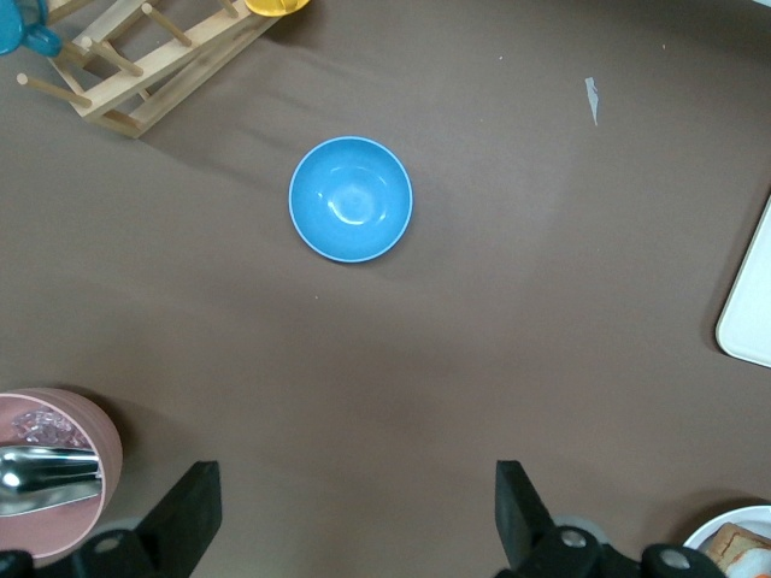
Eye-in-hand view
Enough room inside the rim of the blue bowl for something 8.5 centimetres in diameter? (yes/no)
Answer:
yes
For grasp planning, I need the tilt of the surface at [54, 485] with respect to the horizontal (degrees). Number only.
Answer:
20
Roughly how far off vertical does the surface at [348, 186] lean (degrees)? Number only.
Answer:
76
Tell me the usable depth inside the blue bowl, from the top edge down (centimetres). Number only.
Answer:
3.6
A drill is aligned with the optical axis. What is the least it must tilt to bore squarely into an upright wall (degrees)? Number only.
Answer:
82
